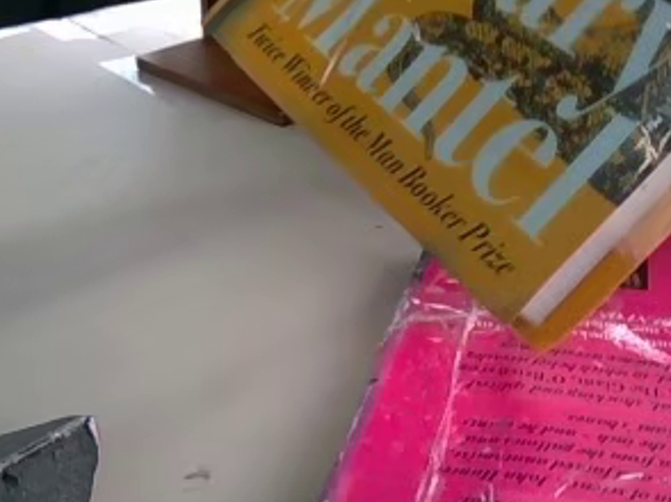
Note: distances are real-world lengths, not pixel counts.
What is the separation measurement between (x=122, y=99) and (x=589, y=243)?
17.13 inches

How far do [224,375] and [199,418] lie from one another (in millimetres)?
25

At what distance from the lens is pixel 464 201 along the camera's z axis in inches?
8.95

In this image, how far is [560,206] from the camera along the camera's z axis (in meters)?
0.213

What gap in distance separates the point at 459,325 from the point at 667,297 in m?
0.077

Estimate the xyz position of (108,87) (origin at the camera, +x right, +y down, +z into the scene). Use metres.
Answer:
(-0.149, -0.106, 0.605)

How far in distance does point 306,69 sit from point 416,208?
0.199 ft

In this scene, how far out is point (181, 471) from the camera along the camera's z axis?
289 mm

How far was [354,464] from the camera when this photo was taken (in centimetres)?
24.6

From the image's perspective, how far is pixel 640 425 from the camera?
255 millimetres

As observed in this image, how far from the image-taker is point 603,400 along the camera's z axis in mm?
265

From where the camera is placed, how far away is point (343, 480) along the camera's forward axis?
0.241 m

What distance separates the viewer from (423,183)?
23.5 cm

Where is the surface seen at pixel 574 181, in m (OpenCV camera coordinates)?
(0.055, -0.016, 0.212)

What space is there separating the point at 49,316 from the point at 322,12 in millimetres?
175

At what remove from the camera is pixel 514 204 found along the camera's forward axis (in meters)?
0.219

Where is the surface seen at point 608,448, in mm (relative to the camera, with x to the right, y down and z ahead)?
(76, 55, 247)

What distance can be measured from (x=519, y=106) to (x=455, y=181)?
0.024 metres
